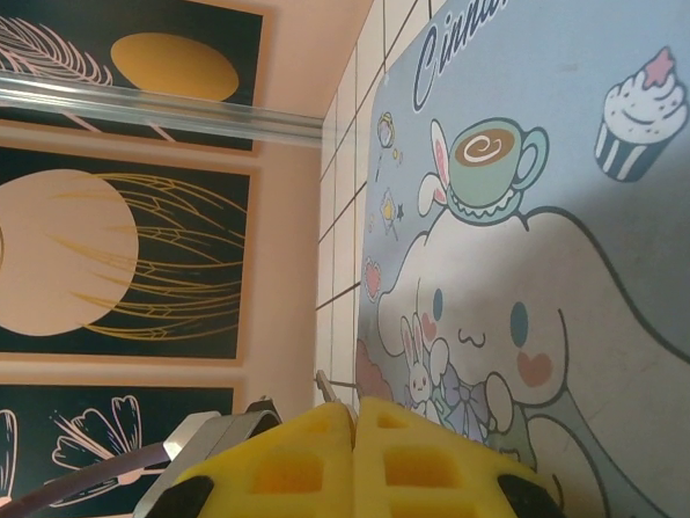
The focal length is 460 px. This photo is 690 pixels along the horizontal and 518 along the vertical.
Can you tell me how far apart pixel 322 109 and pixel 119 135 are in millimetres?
334

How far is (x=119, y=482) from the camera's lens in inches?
24.89

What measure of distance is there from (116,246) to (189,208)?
0.411ft

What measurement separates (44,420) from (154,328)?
186mm

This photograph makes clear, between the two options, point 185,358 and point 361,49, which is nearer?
point 361,49

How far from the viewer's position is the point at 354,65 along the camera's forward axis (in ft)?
1.81

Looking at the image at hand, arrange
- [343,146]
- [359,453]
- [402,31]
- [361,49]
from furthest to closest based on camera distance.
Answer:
[343,146], [361,49], [402,31], [359,453]

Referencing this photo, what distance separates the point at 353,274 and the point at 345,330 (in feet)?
0.21

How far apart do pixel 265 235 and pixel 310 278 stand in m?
0.10

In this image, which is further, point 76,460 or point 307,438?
point 76,460

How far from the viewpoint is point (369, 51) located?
489mm

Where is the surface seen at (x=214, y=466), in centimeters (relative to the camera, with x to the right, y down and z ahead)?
(-1.9, 3.0, 6.6)

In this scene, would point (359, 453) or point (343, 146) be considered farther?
point (343, 146)

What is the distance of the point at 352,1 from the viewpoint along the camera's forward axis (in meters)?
0.54

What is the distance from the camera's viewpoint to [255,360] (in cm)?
71.1

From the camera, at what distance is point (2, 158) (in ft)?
2.25

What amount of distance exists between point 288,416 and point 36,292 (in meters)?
0.42

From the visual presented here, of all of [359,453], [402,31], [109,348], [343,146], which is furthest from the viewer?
[109,348]

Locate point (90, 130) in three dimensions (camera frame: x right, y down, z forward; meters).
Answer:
(-0.409, -0.207, 0.728)

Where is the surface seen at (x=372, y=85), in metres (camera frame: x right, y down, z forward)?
(0.028, -0.179, 0.469)

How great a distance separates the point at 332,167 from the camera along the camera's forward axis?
24.81 inches

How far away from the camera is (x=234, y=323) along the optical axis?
71.9 cm

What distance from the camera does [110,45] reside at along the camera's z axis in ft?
2.05
